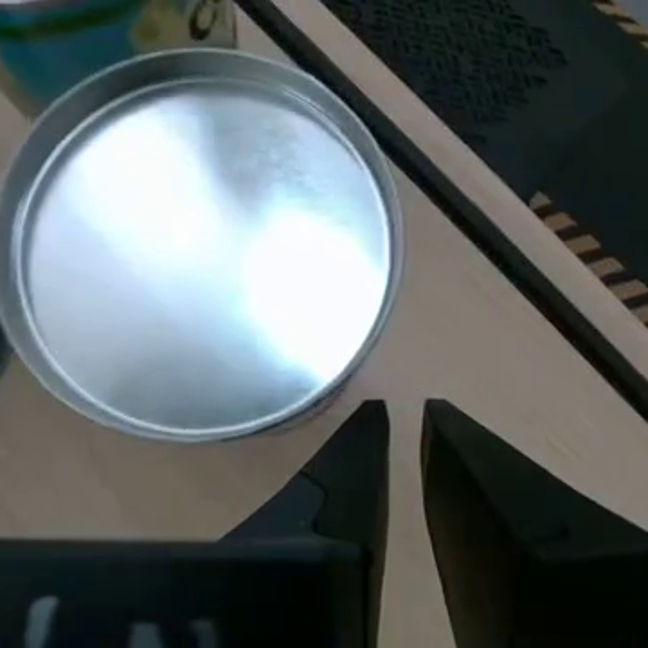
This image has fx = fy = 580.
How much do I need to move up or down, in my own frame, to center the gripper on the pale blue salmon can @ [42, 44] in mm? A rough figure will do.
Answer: 68 mm up
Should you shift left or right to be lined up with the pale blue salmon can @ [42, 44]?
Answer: left
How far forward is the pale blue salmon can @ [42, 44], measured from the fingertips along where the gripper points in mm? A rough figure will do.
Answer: 30 mm
